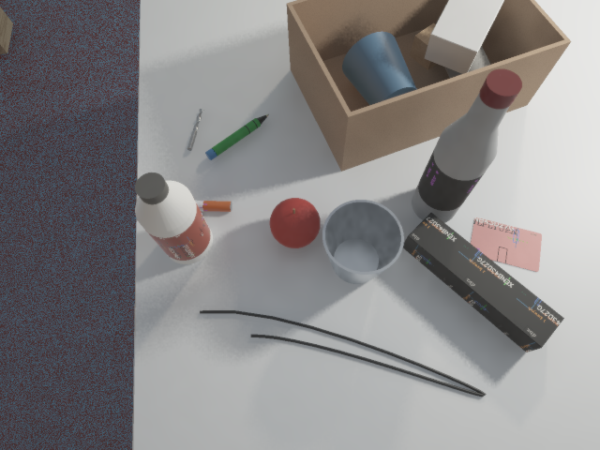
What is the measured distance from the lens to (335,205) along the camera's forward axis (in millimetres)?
584

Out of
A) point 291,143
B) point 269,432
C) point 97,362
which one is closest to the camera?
point 269,432

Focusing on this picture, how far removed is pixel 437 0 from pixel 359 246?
1.339 ft

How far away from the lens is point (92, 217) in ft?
4.68

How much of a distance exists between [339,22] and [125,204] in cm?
105.9

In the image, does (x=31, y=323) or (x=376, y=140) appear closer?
(x=376, y=140)

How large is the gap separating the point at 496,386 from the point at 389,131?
32.8 cm

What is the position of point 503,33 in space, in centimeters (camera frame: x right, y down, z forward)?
(29.6, -27.8, 63.0)

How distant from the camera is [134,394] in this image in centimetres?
49.3

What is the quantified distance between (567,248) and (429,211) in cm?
18.4

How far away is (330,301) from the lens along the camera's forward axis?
0.53 meters

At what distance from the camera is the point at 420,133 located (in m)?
0.60

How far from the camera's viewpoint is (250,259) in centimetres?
55.6

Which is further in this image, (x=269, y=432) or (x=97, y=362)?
(x=97, y=362)

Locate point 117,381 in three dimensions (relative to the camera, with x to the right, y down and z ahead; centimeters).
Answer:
(-51.1, 43.7, 121.6)

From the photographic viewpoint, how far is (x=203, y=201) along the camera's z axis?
0.58 m

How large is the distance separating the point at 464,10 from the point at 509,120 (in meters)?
0.18

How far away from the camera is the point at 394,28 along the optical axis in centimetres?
68.2

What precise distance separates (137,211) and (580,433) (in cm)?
53.2

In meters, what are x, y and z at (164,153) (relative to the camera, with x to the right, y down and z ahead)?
(-0.195, -0.103, 0.625)

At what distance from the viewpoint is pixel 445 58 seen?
57.9 cm

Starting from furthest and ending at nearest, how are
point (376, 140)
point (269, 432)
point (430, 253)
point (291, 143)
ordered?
1. point (291, 143)
2. point (376, 140)
3. point (430, 253)
4. point (269, 432)

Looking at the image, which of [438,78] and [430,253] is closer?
[430,253]
